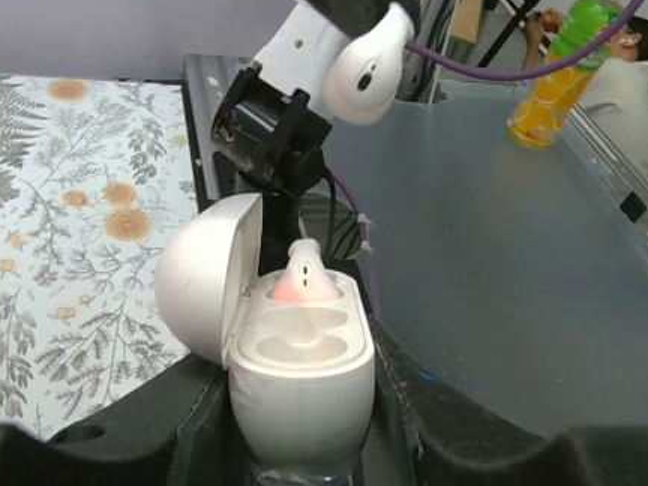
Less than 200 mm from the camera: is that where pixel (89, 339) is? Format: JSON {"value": false}
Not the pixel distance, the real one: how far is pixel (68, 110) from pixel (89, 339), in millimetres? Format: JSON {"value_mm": 292}
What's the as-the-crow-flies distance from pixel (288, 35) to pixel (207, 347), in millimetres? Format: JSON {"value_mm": 385}
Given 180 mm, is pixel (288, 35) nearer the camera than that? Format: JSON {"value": false}
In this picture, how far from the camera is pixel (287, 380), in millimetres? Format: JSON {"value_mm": 86}
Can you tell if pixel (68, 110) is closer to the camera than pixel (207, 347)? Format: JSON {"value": false}
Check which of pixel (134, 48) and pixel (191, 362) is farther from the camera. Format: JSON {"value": "pixel (134, 48)"}
